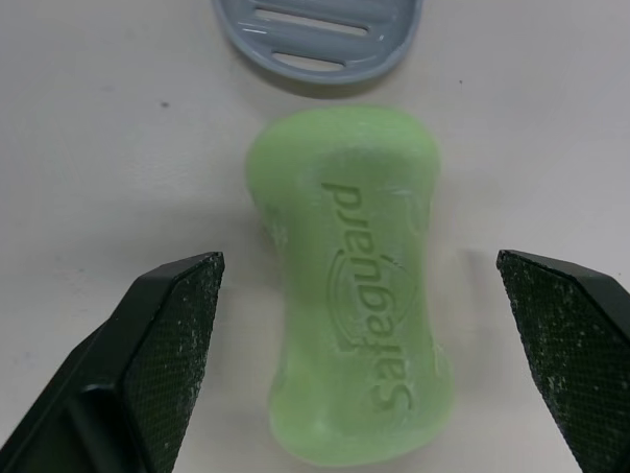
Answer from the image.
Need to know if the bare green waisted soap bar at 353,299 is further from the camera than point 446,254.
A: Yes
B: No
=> B
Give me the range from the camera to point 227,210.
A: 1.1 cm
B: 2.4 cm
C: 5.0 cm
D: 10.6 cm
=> D
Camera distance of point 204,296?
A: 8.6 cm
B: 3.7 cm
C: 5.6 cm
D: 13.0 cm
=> A
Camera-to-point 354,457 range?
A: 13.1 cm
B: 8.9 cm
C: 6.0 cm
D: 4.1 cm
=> B
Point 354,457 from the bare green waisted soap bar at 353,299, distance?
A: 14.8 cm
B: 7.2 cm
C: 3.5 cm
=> C
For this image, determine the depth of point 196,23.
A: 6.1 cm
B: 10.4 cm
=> B
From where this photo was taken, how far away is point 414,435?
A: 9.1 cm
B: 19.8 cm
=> A
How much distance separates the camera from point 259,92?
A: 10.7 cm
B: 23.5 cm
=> A
